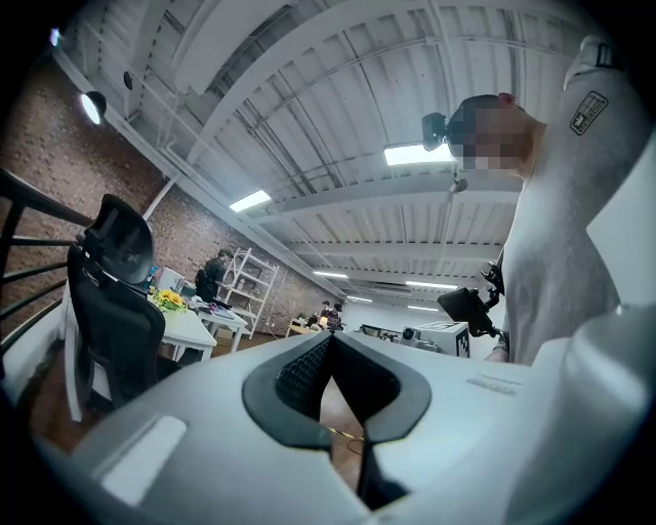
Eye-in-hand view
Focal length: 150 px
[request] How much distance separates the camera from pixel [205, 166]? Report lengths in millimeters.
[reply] 2547
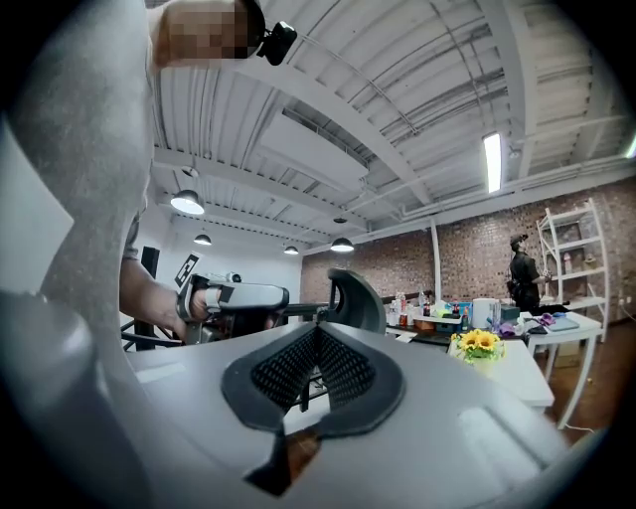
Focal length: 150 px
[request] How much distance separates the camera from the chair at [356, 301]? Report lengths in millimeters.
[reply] 332
